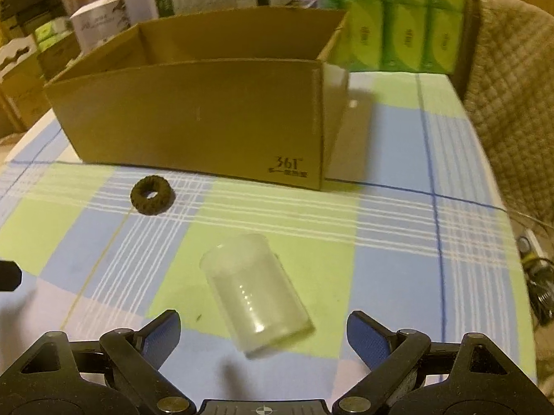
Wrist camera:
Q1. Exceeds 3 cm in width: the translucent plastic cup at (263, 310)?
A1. yes

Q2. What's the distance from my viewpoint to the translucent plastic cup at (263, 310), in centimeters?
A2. 20.0 cm.

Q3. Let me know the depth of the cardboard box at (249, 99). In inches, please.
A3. Close to 9.0 in.

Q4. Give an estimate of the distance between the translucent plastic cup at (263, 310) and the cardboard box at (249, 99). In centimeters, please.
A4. Looks like 16.1 cm.

